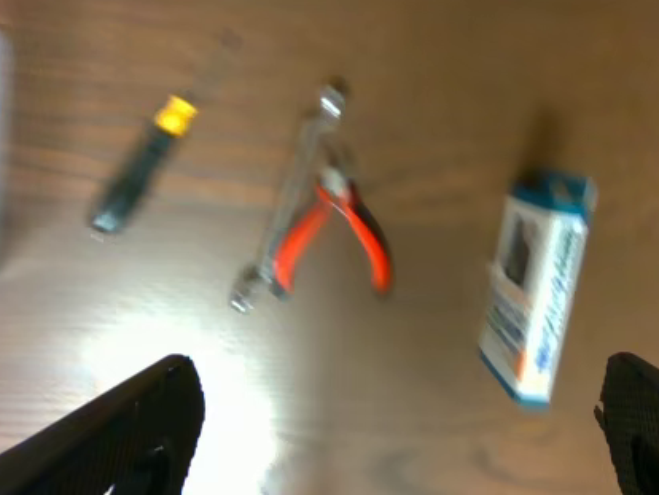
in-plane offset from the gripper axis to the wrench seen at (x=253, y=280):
3.9 inches to the left and 5.0 inches down.
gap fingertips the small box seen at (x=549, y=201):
9.9 inches.
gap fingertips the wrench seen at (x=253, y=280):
11.2 inches.
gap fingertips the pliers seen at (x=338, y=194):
10.4 inches.
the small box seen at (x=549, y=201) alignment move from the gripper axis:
3.8 inches to the right and 2.4 inches down.
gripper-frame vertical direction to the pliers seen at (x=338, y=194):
Down.
